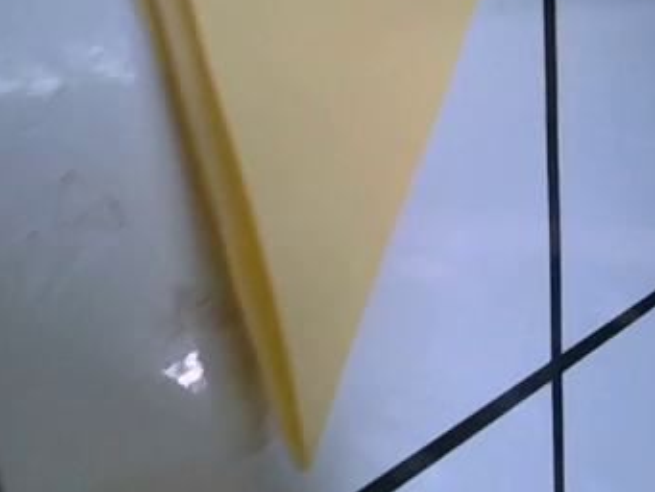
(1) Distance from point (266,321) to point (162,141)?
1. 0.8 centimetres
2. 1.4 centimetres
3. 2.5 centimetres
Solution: 3
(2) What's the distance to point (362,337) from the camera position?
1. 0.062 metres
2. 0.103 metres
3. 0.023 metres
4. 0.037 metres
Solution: 2
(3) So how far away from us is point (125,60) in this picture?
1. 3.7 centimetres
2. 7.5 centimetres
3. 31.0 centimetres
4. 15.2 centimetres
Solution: 2
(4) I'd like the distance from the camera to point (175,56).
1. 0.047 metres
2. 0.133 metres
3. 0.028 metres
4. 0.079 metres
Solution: 4
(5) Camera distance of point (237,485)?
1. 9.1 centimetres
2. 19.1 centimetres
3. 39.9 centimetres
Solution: 1
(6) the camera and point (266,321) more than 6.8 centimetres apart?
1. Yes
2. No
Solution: 1
